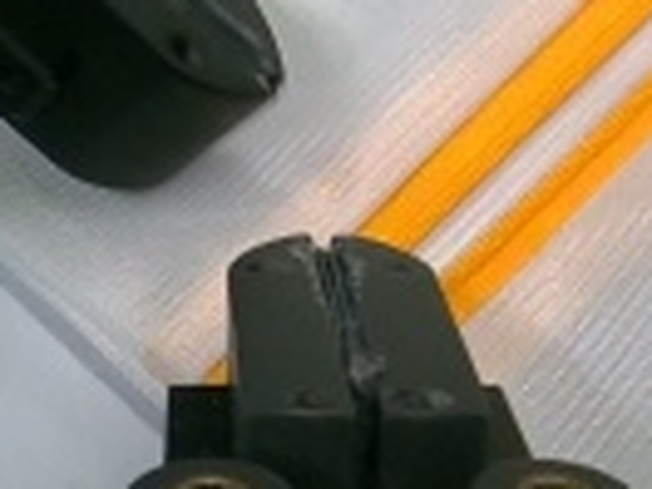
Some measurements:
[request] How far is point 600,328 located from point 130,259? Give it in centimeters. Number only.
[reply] 5.4
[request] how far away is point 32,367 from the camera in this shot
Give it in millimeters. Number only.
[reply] 122
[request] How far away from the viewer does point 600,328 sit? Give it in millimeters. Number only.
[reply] 120
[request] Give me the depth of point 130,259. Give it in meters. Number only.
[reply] 0.125
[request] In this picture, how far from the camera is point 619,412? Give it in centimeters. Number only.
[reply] 11.5
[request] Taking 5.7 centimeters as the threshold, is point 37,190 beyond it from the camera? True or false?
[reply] true
